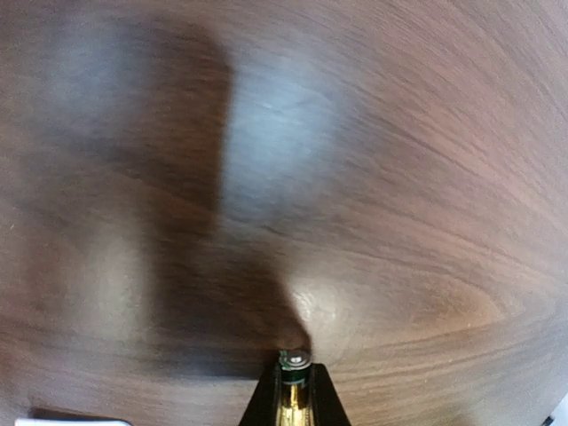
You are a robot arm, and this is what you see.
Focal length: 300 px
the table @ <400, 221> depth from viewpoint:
8.7 centimeters
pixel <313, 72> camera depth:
6.7 centimeters
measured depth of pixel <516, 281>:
11.7 centimeters
